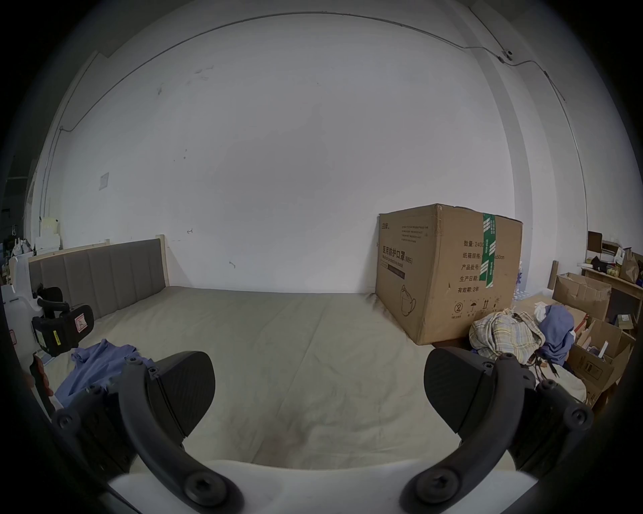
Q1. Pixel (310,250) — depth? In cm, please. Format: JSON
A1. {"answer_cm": 115.0}

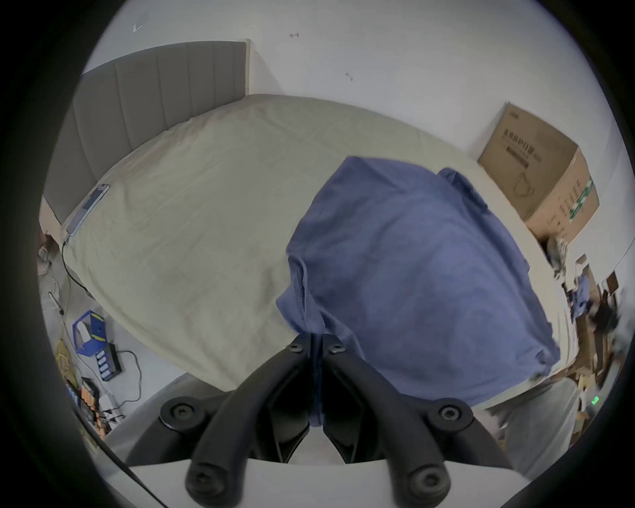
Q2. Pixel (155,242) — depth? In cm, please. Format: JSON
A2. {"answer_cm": 18.2}

